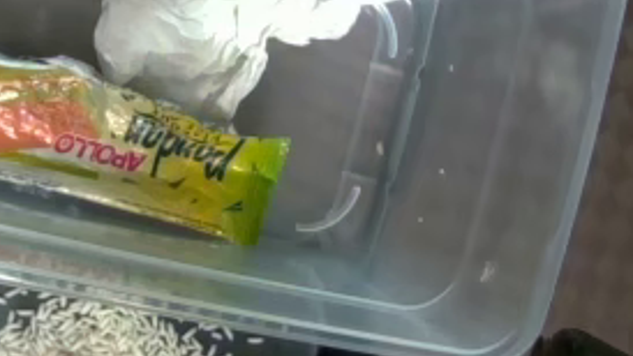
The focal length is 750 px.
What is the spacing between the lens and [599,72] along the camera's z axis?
0.760ft

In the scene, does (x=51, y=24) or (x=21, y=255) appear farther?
(x=51, y=24)

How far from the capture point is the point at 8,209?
0.827 ft

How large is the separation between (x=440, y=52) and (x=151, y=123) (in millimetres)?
122

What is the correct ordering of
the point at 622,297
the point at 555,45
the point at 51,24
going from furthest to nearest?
the point at 622,297
the point at 51,24
the point at 555,45

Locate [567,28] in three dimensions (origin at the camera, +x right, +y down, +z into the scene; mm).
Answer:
(75, -46, 239)

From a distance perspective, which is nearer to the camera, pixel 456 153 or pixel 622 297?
pixel 456 153

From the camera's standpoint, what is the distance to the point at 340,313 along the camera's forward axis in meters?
0.226

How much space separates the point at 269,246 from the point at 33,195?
95mm

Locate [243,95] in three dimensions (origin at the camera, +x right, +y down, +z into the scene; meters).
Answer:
(-0.027, -0.030, 0.272)

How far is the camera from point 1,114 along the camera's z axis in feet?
0.786

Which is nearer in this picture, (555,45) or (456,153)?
(555,45)

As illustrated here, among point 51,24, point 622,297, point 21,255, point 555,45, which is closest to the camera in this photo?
point 21,255

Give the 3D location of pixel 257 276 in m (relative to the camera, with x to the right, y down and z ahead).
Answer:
(-0.021, 0.033, 0.259)

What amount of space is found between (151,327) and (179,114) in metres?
0.090

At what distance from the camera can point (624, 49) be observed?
0.369 metres

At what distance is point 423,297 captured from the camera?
26.0cm

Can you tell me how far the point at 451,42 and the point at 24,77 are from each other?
16.3cm

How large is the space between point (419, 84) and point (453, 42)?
2.7cm

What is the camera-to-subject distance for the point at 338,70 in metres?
0.311

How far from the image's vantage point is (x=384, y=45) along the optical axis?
1.040 ft

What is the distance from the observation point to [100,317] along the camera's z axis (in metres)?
0.288

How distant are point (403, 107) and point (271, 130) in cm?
5.8
